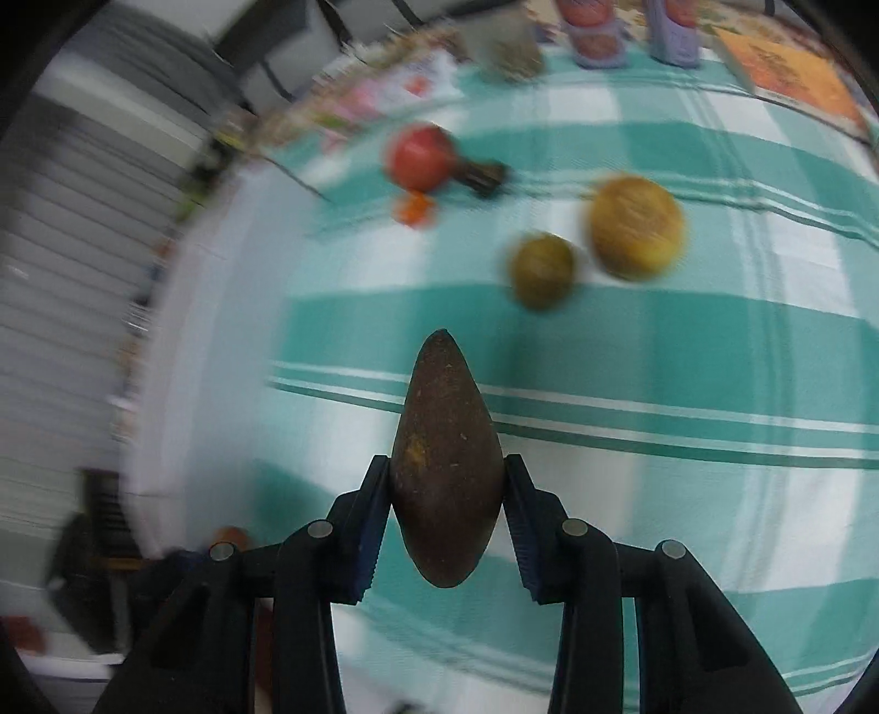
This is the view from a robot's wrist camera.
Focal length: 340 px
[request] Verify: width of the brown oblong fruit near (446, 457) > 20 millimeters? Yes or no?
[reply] Yes.
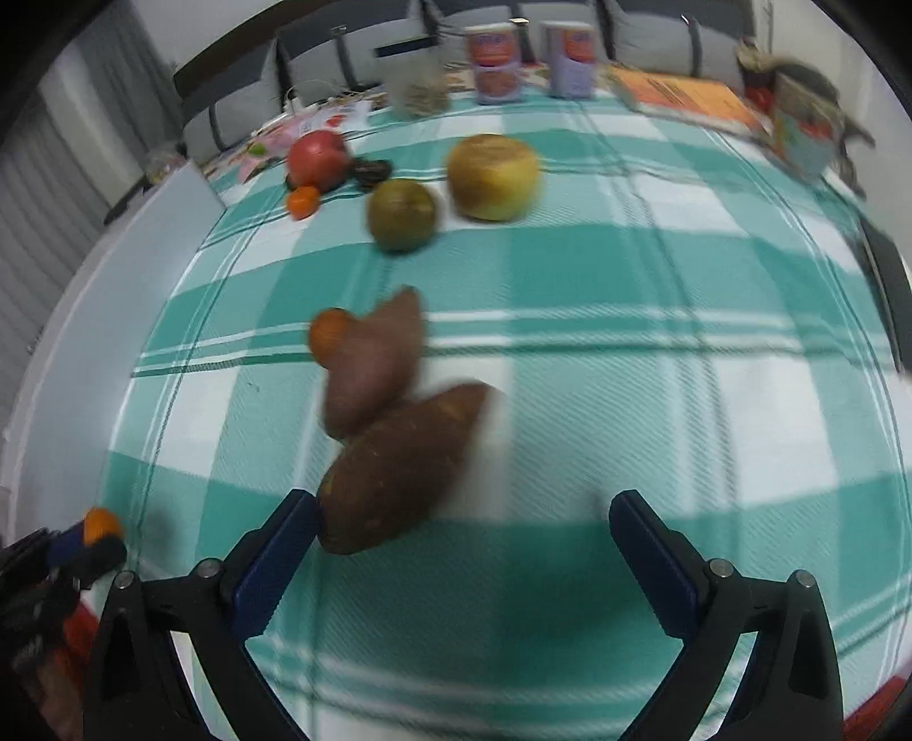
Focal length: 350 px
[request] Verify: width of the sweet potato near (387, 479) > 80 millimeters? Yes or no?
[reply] No.
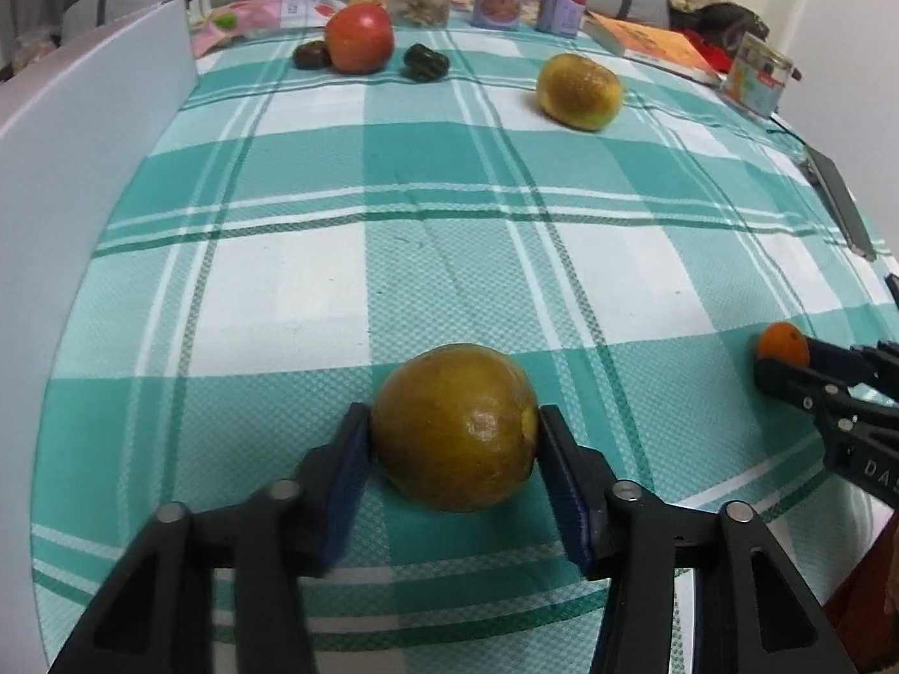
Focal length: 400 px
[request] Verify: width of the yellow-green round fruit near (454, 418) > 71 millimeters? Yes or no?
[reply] No.
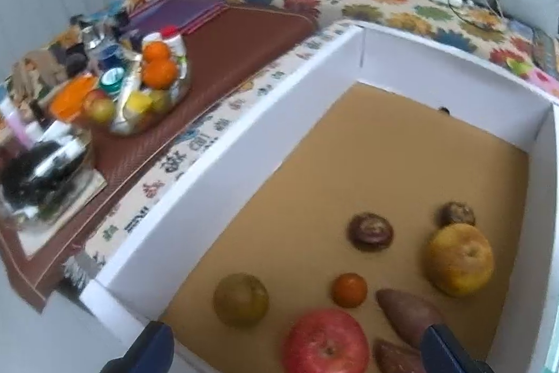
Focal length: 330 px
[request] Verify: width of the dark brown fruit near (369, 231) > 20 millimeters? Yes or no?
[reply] Yes.
